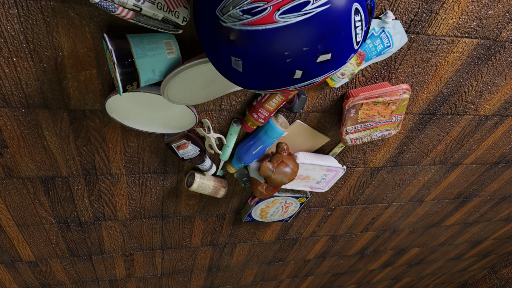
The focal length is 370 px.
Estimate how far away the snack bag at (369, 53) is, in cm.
79.7
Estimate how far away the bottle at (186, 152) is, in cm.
95.2
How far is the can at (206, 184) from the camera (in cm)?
106.3
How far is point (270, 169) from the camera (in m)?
0.949
